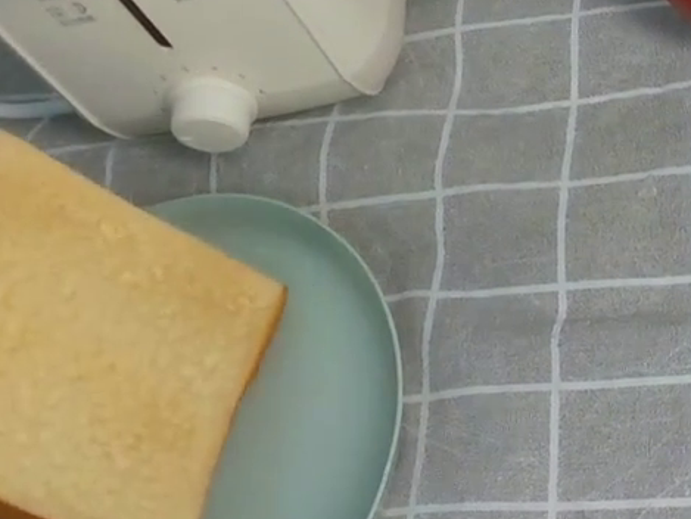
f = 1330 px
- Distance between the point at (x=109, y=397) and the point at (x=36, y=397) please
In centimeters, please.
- The distance is about 2.3 cm.
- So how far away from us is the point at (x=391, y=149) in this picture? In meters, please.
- Around 0.519 m.
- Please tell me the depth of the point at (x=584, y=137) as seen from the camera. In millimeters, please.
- Roughly 486 mm.
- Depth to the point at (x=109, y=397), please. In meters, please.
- The point at (x=109, y=397) sits about 0.449 m away.
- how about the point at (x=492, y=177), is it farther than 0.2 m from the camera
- yes
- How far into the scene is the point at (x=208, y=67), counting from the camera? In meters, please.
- About 0.497 m from the camera.
